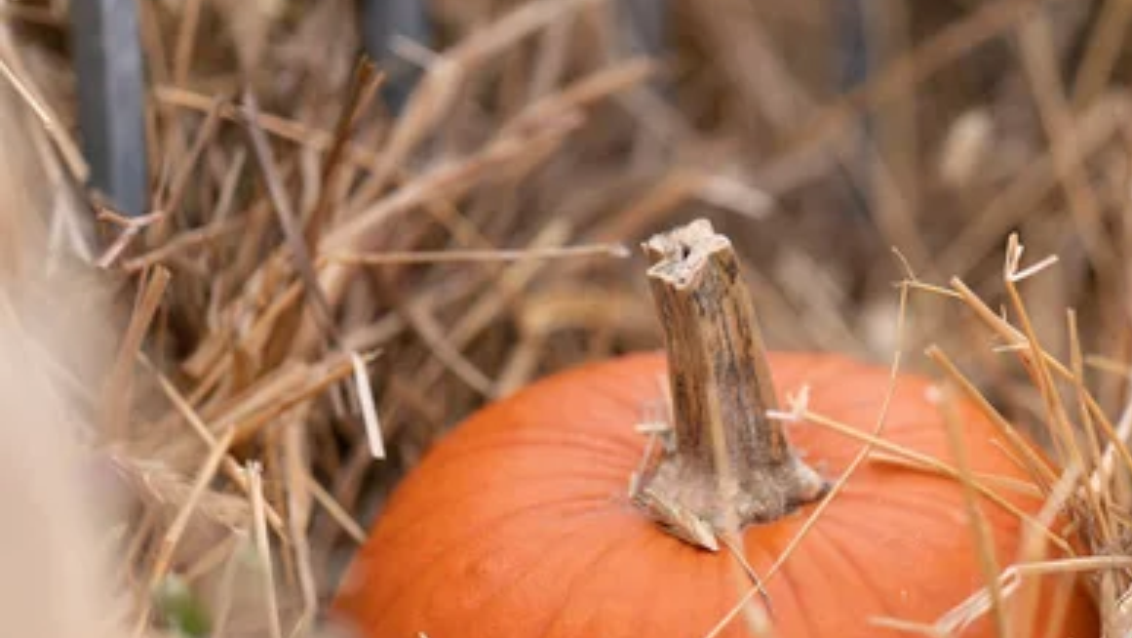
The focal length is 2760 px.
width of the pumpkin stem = 2.5 cm
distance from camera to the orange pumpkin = 66.6 cm
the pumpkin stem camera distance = 67.5 cm
